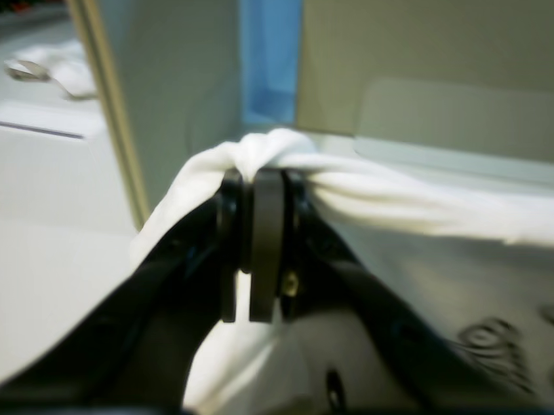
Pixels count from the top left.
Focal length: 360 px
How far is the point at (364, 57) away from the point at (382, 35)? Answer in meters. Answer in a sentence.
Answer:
Between the point at (364, 57) and the point at (382, 35), the distance is 0.039 m.
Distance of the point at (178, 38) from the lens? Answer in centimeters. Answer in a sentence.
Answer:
The camera is separated from the point at (178, 38) by 40.4 cm.
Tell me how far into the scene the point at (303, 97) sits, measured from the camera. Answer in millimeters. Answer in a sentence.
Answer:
The point at (303, 97) has a depth from the camera of 606 mm.
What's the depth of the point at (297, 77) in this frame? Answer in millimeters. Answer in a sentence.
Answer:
From the lens, the point at (297, 77) is about 591 mm away.
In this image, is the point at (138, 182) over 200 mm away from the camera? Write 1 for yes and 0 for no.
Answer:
1
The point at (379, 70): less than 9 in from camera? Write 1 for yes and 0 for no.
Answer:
0
